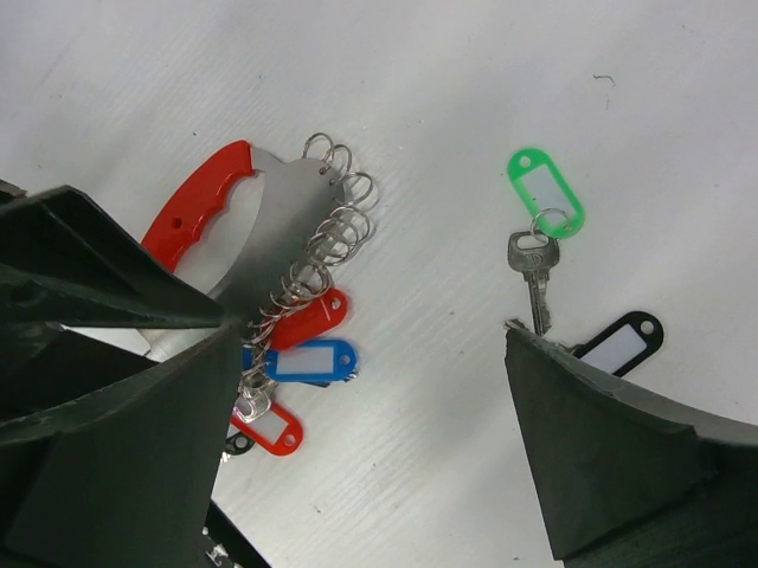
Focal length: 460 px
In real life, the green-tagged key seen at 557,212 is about 49 millimetres long.
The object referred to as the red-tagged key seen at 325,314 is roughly 49 millimetres long.
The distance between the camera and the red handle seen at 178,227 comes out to 259 millimetres.
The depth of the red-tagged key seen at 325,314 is 245 millimetres.
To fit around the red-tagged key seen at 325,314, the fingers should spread 16 millimetres.
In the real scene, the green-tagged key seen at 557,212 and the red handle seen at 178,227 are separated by 203 millimetres, point to point.
